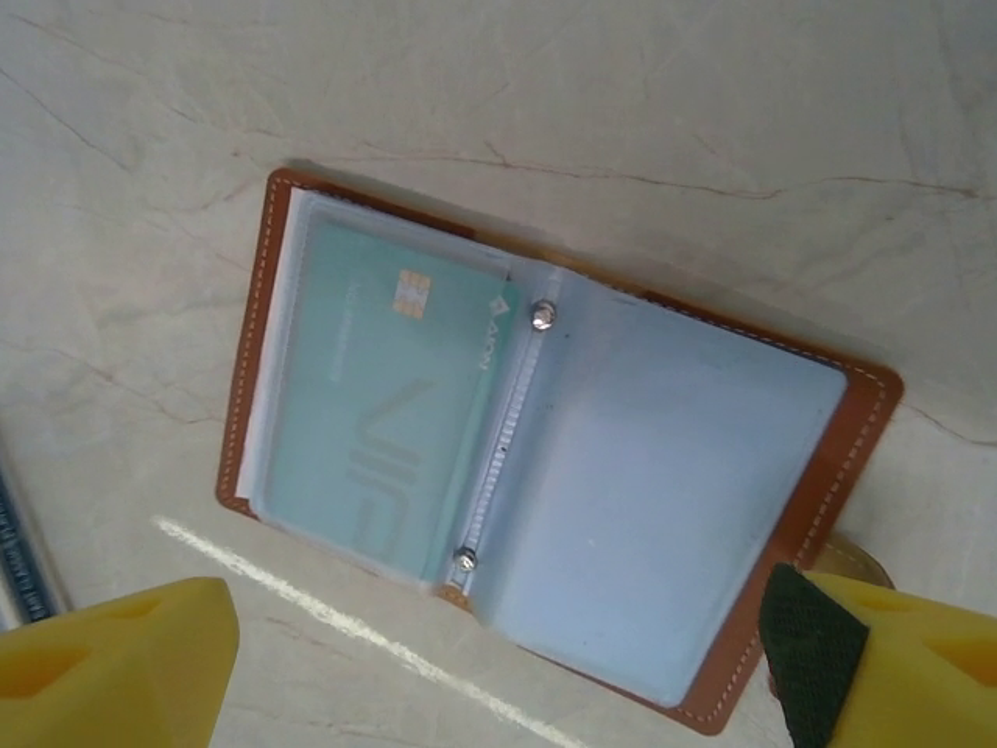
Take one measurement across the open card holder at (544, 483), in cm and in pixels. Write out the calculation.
True size ≈ 15.7 cm
Edges: (238, 354), (812, 557)
Size in pixels = √((812 - 238)² + (557 - 354)²) = 609 px
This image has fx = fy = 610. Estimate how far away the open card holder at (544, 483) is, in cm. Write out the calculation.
Depth = focal length × true size / size in pixels = 610 × 15.7 / 609 = 15.7 cm
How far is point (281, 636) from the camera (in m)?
0.205
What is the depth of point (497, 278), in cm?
14.2
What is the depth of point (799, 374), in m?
0.129
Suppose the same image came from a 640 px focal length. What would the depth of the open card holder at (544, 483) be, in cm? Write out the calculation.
Depth = focal length × true size / size in pixels = 640 × 15.7 / 609 = 16.5 cm
